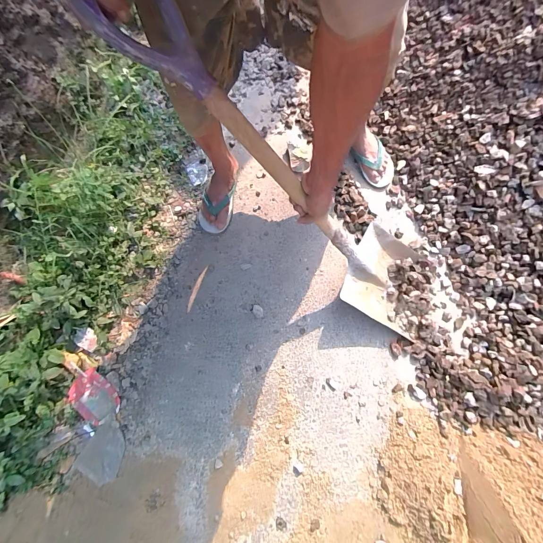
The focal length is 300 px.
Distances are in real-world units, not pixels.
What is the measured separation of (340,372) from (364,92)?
0.676m

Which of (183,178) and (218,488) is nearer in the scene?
(218,488)

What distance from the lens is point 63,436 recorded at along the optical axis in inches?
30.07

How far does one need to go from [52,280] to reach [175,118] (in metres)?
0.666

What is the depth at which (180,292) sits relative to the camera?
2.916ft

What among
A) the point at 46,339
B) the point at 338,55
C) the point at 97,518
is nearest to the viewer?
the point at 338,55

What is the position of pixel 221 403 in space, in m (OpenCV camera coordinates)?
(-0.132, 0.345, 0.786)

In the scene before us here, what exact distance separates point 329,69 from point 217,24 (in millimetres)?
289

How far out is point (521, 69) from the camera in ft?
2.651

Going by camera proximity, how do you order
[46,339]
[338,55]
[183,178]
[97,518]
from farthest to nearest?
[183,178]
[46,339]
[97,518]
[338,55]

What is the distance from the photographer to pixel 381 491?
73.2cm

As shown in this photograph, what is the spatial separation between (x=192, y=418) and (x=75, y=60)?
3.490ft

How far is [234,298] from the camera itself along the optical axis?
2.840 ft

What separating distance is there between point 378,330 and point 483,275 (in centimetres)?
34.9

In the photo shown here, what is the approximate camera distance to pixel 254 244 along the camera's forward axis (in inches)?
36.15

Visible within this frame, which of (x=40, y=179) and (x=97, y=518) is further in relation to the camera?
(x=40, y=179)

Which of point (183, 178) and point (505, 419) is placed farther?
point (183, 178)

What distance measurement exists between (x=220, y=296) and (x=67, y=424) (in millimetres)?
508

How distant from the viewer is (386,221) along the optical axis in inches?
37.05

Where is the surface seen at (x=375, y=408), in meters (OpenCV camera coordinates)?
(0.275, 0.361, 0.789)

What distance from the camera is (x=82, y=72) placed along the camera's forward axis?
0.893 m

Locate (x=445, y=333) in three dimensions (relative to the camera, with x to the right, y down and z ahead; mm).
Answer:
(492, 174, 846)

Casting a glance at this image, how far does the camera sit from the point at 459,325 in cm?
86.0
